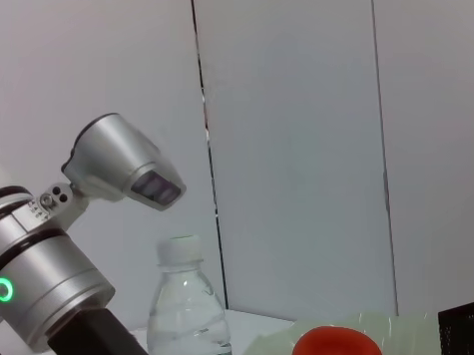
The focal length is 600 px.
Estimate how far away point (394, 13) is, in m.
0.680
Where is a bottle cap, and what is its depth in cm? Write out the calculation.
Position in the image: (176, 251)
Opposite edges: (157, 253), (201, 248)
Span in the image = √((201 − 157)² + (253 − 248)²) = 44 px
Actual span ≈ 3.1 cm
Depth = focal length × actual span ÷ span in the image = 600 × 3.1 ÷ 44 = 42.3 cm
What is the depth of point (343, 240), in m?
0.799
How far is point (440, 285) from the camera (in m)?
0.686
